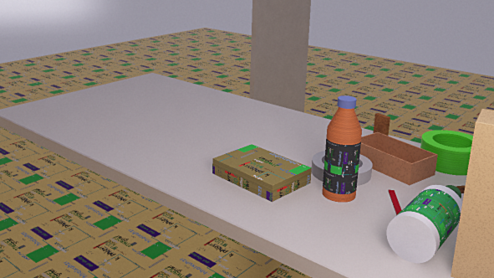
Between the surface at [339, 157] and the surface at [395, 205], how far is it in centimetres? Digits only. 12.4
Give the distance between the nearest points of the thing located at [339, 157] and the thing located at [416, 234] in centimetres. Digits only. 10.4
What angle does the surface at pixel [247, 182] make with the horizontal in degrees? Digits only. 90
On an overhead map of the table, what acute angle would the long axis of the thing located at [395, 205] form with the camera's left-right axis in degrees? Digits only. 85
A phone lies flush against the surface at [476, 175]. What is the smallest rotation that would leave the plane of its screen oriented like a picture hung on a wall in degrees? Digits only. 0
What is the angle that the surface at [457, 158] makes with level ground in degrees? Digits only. 90
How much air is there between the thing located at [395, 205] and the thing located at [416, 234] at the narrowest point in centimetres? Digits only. 2.2
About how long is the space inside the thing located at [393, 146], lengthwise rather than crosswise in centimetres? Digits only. 13.6
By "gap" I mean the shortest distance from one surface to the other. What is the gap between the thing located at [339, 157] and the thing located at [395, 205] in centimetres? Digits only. 5.9
